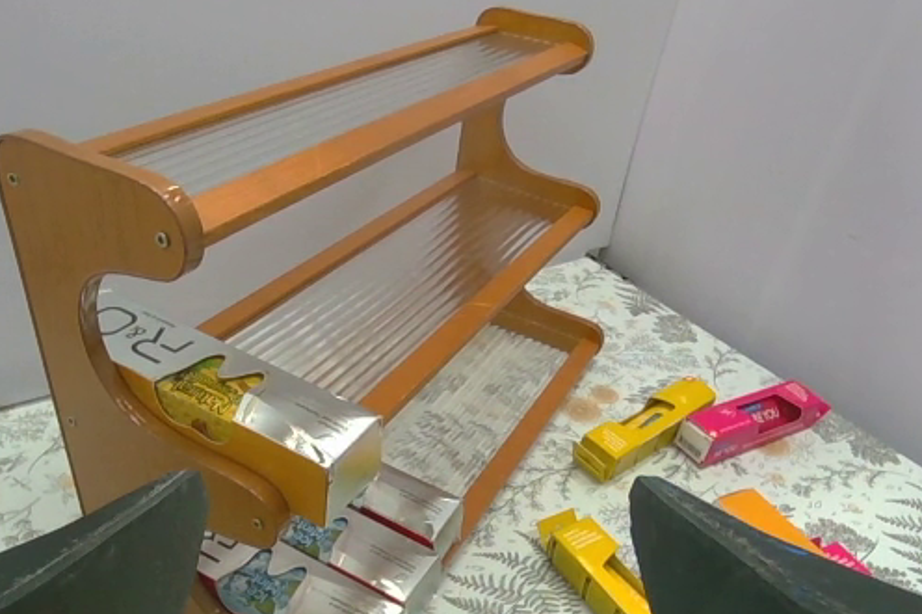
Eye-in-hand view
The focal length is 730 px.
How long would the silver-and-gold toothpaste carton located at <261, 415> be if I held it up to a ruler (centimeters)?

14.3 centimetres

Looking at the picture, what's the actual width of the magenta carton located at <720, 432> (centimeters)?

4.9 centimetres

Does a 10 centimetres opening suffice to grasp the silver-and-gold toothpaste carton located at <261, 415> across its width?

Yep

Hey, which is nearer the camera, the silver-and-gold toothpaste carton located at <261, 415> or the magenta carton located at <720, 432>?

The silver-and-gold toothpaste carton

